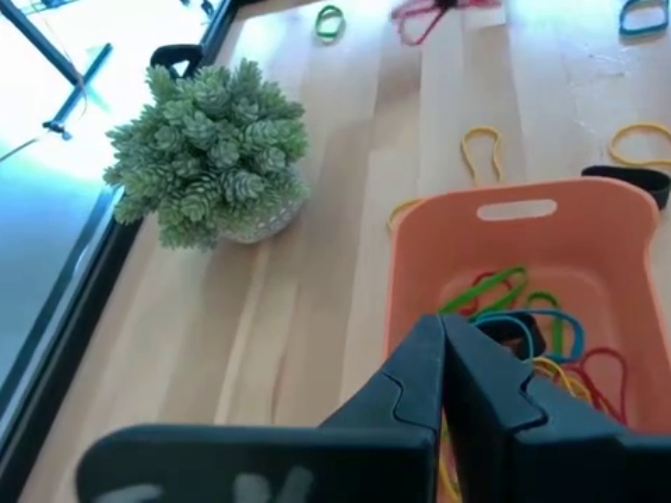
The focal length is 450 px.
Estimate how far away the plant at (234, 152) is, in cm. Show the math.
Physical size ≈ 13.0 cm
Edge pixels: (116, 161), (305, 147)
Size in the image = sqrt((305 - 116)^2 + (161 - 147)^2) = 190 px
Distance = focal length * physical size / size in the image = 450 * 13.0 / 190 = 30.8 cm
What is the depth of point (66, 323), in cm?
39.1
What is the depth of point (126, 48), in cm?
298.5
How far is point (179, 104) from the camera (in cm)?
30.1
